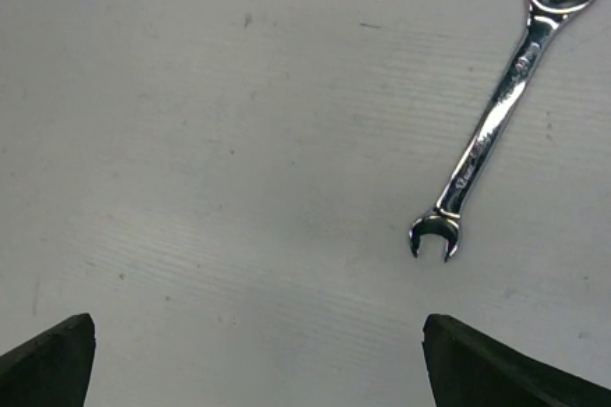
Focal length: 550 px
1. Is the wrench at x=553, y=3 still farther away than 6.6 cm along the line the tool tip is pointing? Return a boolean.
true
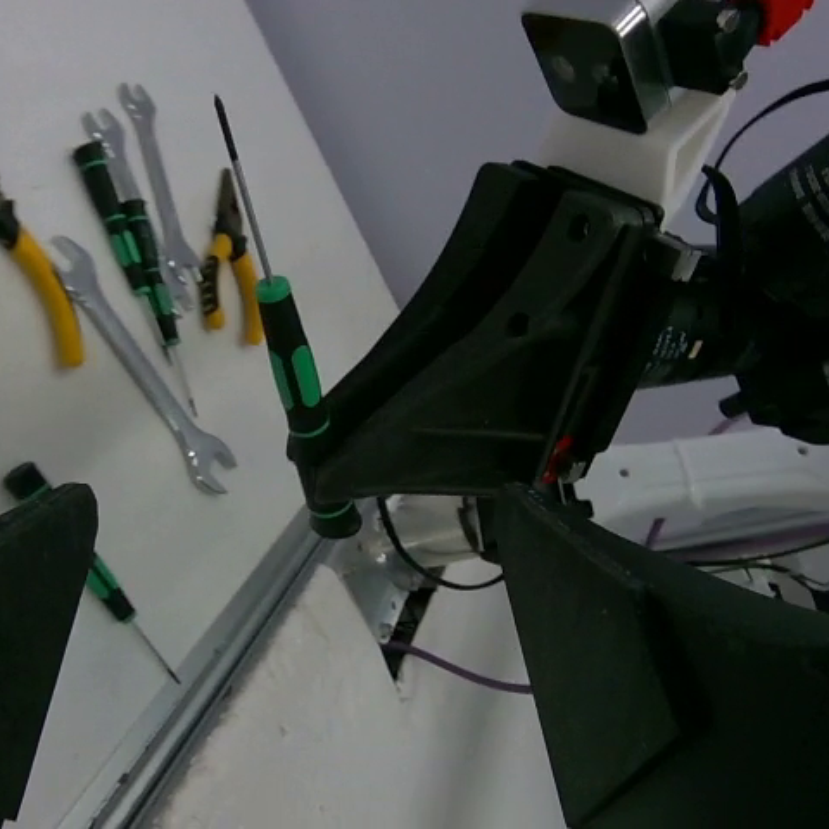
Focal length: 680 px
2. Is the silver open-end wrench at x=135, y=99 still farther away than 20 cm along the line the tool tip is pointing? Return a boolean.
true
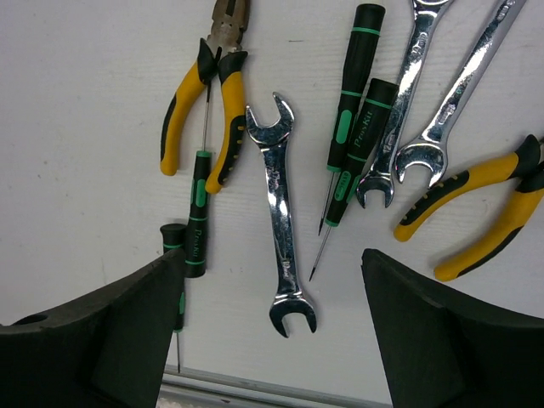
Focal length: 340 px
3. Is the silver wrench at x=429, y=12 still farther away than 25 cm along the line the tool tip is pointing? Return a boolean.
false
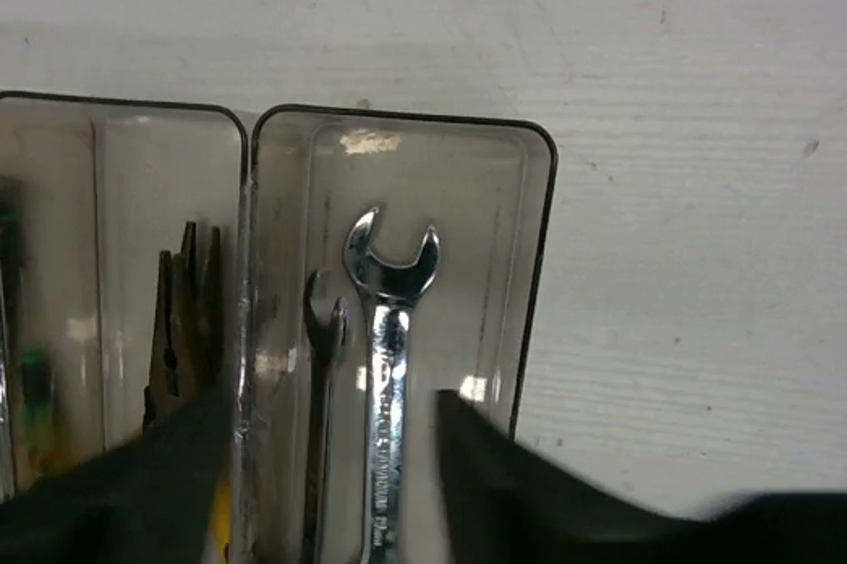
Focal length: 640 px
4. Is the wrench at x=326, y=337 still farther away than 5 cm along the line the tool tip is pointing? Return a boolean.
true
